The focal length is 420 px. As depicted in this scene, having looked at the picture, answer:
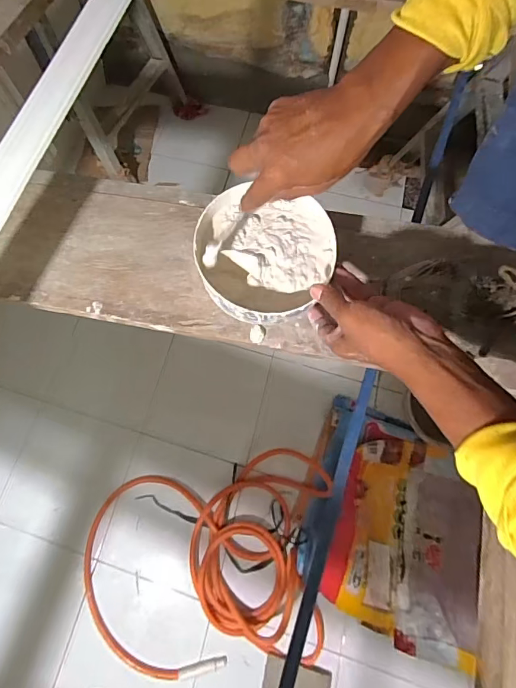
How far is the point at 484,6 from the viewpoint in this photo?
267 mm

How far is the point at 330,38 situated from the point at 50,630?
7.523 feet

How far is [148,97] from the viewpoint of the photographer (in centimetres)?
186.7

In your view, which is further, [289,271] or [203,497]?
[203,497]

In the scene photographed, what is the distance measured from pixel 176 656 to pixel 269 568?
14.40 inches

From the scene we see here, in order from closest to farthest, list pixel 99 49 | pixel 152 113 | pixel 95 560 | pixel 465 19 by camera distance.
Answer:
pixel 465 19, pixel 99 49, pixel 95 560, pixel 152 113

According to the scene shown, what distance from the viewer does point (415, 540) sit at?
1.596 m

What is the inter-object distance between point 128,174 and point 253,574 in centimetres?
155.2

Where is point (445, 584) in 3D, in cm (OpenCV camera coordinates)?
(55.8, 68.3, 157.3)

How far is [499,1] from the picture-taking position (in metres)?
0.267

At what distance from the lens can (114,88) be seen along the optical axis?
182.4 centimetres

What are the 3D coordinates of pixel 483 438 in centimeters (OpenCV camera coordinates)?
(16.2, 5.8, 35.1)

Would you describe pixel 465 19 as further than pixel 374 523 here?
No

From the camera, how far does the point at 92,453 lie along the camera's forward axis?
1593mm

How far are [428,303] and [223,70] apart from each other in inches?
68.81

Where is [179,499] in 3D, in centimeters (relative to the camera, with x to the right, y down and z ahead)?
(-28.6, 48.5, 159.2)

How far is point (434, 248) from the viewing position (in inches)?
22.73

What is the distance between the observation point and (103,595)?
1538mm

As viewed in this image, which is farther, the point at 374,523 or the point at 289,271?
the point at 374,523

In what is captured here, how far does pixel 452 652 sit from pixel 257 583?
57.1 centimetres

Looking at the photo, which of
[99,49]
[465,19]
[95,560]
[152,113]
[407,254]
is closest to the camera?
[465,19]

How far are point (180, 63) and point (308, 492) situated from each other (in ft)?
6.112

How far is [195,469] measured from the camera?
1603mm
